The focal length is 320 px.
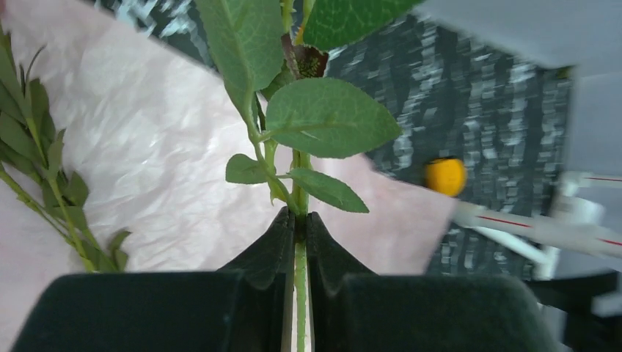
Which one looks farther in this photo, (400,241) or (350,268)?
(400,241)

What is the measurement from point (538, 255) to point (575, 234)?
0.367m

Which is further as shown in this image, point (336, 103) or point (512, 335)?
point (336, 103)

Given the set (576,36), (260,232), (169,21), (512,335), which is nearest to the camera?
(512,335)

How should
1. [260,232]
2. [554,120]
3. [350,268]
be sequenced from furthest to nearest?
[554,120] > [260,232] > [350,268]

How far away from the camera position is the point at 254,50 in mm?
90

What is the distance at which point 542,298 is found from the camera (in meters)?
0.362

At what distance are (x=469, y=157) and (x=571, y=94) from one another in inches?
15.70

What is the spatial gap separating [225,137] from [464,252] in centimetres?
45.0

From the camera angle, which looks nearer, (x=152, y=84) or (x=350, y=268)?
(x=350, y=268)

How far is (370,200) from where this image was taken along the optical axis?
39.6 cm

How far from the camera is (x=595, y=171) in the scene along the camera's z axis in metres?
0.666

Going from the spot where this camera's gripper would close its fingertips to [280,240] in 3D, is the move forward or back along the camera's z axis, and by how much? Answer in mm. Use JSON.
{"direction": "back", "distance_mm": 46}

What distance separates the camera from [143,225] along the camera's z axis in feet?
0.867

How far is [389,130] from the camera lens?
96 mm

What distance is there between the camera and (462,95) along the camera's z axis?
480 millimetres

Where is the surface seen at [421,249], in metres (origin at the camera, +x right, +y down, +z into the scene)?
(0.160, 0.097, 0.435)

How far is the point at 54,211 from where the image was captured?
8.54 inches

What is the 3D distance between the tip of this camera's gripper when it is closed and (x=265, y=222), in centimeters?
17.2

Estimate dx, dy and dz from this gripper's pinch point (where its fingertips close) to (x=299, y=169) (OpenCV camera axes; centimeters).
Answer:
(0.0, -2.1, -2.8)

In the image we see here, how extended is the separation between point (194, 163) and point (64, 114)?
99 mm

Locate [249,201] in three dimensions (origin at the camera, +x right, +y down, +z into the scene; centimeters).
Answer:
(-5.5, 2.2, 30.8)

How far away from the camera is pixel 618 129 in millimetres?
637

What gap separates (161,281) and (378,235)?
15.72 inches

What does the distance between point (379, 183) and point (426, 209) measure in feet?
0.258

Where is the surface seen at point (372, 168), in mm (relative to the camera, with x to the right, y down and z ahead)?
(84, -13, 397)

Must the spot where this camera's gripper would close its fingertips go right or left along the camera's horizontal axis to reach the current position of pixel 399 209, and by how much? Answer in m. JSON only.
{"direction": "right", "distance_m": 0.127}
